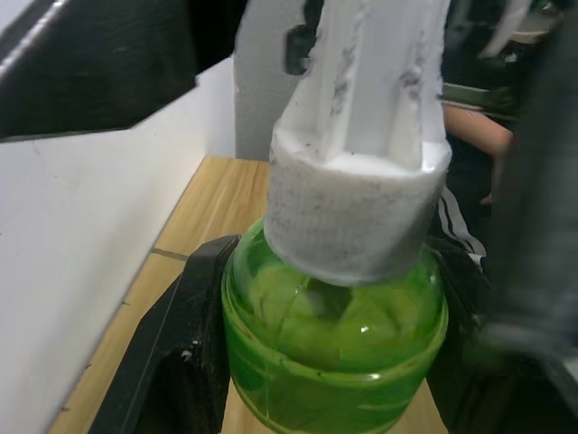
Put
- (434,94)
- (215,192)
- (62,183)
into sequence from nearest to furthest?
(434,94) < (62,183) < (215,192)

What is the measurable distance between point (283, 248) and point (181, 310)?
0.068ft

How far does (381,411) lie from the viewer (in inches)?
2.46

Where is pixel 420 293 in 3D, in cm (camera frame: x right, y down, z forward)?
(2.2, 1.4, 6.1)

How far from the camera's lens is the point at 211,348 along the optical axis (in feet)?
0.197

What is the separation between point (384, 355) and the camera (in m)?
0.058

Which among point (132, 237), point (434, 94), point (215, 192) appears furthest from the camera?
point (215, 192)

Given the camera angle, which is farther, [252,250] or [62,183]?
[62,183]

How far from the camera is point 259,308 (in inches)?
2.37

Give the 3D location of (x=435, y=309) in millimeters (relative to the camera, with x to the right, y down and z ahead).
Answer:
(25, 17, 62)

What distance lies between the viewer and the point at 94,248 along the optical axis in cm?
29.6

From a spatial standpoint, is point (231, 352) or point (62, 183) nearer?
point (231, 352)

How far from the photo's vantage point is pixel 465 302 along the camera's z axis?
6.1 centimetres

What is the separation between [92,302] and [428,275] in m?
0.310

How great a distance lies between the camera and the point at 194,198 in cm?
47.9

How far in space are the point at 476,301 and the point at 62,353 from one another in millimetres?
304

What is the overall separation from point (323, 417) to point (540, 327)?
0.123ft

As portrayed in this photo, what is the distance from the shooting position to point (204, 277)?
67 mm

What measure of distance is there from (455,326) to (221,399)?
4.4cm

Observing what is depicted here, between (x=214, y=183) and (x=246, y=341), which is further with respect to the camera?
(x=214, y=183)

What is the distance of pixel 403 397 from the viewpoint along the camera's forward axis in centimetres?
6.2

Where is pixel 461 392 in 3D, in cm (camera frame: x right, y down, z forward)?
(3.0, 3.1, 6.1)

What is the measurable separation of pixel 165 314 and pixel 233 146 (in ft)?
2.344
